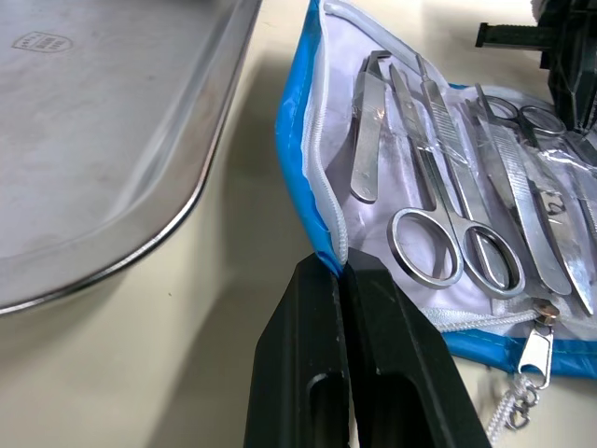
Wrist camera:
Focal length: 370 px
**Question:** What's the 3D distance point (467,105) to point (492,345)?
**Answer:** about 11.9 cm

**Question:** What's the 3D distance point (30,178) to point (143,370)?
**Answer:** about 8.3 cm

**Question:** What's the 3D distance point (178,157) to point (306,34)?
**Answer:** about 7.9 cm

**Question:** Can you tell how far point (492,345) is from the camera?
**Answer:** about 10.0 cm

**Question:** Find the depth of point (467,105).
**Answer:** about 17.3 cm

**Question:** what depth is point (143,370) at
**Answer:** about 8.6 cm

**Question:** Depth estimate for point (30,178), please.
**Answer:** about 12.2 cm

